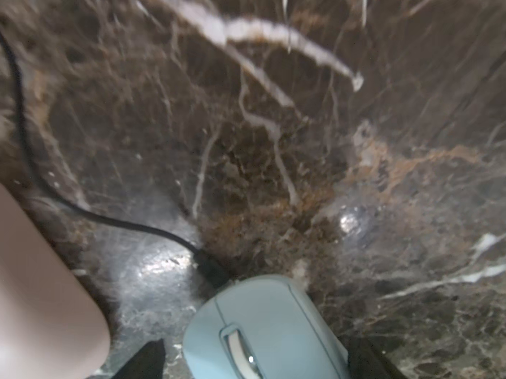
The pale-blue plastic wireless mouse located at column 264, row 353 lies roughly 0.8cm from the fingertips.
